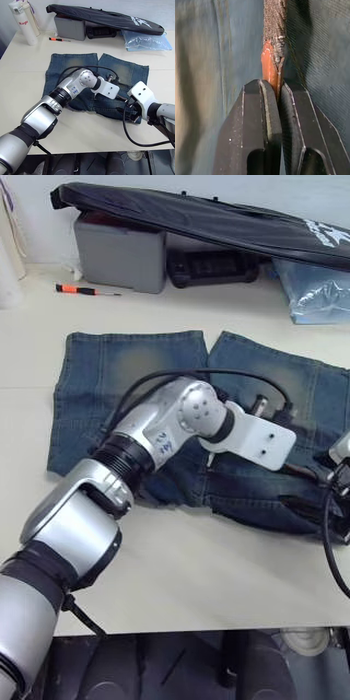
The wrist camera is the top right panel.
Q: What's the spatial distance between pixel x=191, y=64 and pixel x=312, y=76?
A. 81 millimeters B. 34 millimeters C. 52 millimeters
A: A
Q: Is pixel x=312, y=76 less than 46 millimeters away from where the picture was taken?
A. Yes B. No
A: B
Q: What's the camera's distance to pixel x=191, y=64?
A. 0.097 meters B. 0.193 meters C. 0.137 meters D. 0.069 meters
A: C
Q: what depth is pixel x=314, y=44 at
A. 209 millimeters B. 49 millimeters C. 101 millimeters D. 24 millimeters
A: C
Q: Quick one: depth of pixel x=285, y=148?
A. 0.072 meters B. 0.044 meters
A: A
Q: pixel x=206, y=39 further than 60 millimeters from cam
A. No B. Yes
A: B
